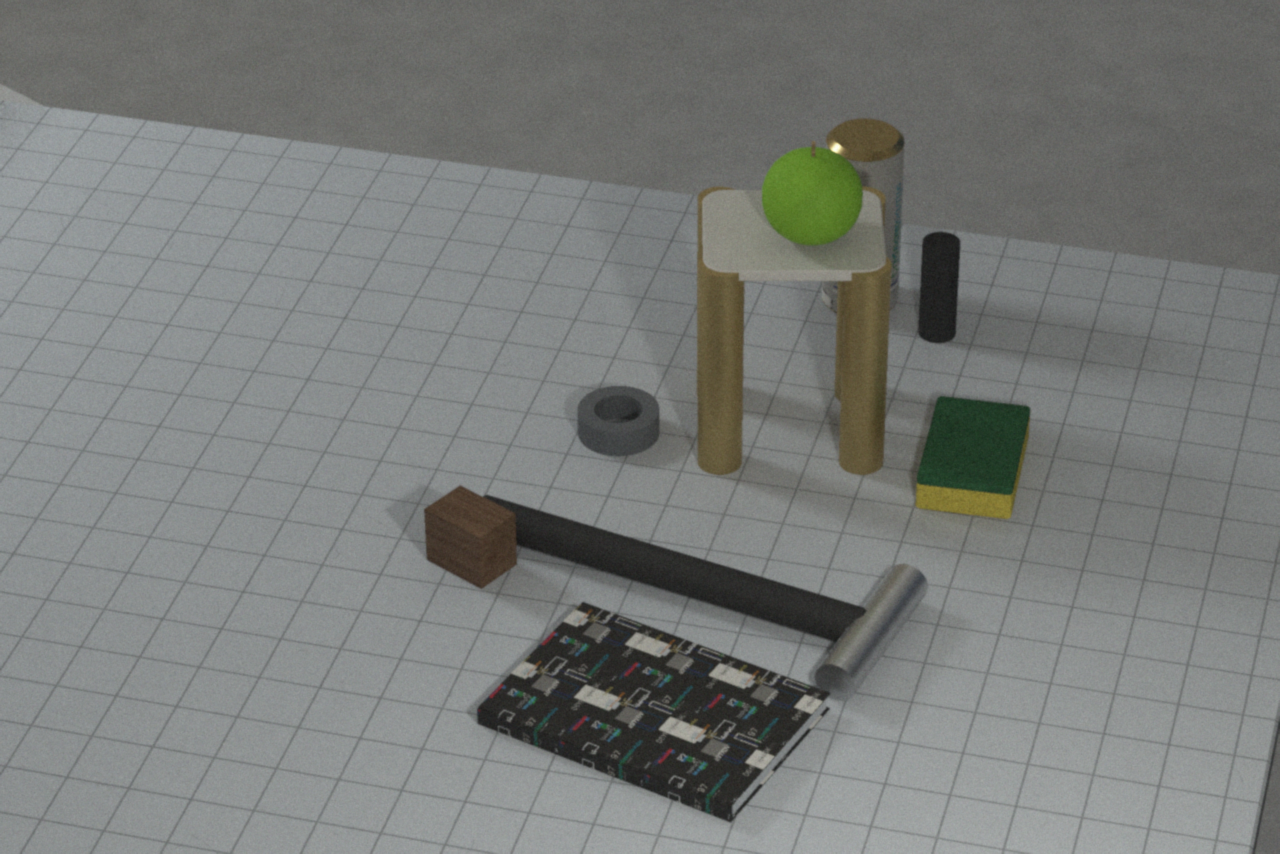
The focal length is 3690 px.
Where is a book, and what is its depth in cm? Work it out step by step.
Position in the image: (655, 710)
Edge pixels: (525, 659), (785, 759)
Size in the image = √((785 - 525)² + (759 - 659)²) = 279 px
Physical size ≈ 17.5 cm
Depth = focal length × physical size / size in the image = 3690 × 17.5 / 279 = 231.5 cm
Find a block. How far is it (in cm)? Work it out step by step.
Position in the image: (470, 536)
Edge pixels: (424, 513), (516, 560)
Size in the image = √((516 - 424)² + (560 - 513)²) = 103 px
Physical size ≈ 6.5 cm
Depth = focal length × physical size / size in the image = 3690 × 6.5 / 103 = 232.9 cm
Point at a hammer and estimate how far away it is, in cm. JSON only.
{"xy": [741, 591], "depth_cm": 226.4}
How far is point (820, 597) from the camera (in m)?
2.252
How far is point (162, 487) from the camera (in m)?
2.392
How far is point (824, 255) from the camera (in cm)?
232.9
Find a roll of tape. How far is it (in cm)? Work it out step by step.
Position in the image: (618, 433)
Edge pixels: (578, 421), (659, 421)
Size in the image = 659 - 578 = 81 px
Physical size ≈ 5.3 cm
Depth = focal length × physical size / size in the image = 3690 × 5.3 / 81 = 241.4 cm
